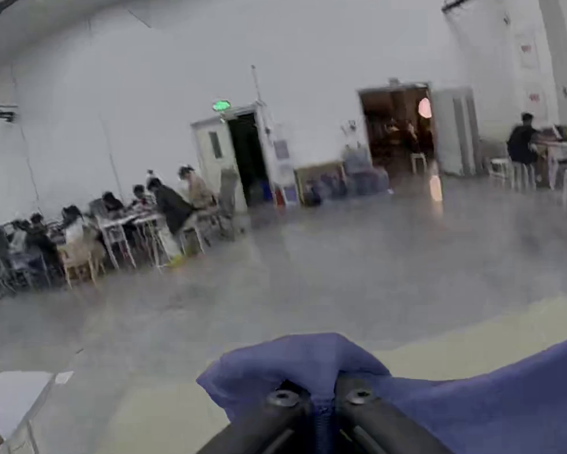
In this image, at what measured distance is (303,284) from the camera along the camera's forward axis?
3148 millimetres

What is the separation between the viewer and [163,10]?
5.852 m

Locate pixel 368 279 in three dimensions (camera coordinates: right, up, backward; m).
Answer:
(0.774, -0.483, -2.929)

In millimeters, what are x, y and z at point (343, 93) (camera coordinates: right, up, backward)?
(1198, 2789, -6395)

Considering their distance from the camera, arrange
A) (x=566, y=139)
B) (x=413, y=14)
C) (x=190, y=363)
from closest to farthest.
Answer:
(x=190, y=363) < (x=566, y=139) < (x=413, y=14)

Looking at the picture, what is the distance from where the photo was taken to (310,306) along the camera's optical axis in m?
2.690

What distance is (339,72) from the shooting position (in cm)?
628.8

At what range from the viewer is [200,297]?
3.330 metres

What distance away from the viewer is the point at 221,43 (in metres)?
6.106

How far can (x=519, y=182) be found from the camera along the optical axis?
15.039 ft

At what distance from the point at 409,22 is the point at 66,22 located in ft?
25.419

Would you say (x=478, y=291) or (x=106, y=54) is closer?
(x=478, y=291)

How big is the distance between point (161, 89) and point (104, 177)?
232.9 centimetres

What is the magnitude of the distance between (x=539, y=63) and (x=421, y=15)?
290.3 centimetres

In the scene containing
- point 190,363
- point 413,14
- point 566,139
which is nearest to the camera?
point 190,363

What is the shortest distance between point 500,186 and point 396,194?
1928 mm

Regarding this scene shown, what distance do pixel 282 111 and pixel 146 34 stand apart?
3.500 m

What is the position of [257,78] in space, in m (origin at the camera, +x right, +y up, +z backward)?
(-0.584, 3.031, -6.320)

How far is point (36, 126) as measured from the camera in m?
6.376

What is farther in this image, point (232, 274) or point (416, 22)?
point (416, 22)

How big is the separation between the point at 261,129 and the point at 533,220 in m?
5.213

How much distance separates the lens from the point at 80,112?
6362 mm
